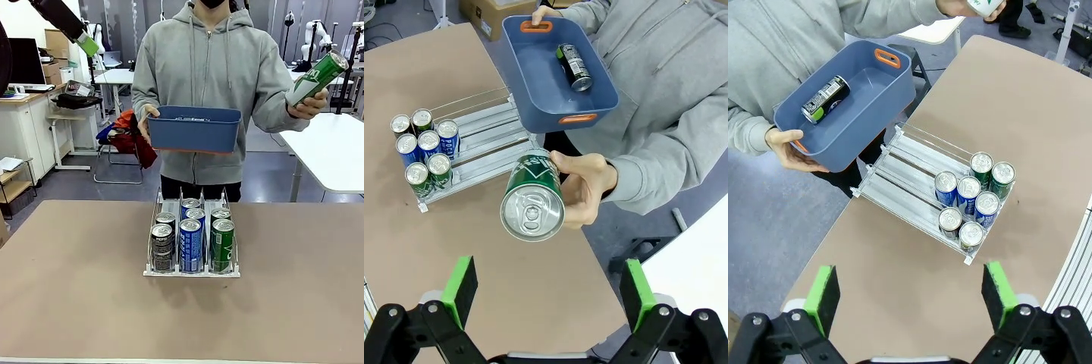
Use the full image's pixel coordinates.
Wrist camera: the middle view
Estimate the distance from the camera to the green can at (531, 201).
=> Roughly 26.3 centimeters.
Estimate the distance from the camera to the spot at (371, 107).
=> Roughly 71.1 centimeters.
Estimate the distance from the camera to the spot at (430, 87).
=> Roughly 78.6 centimeters.
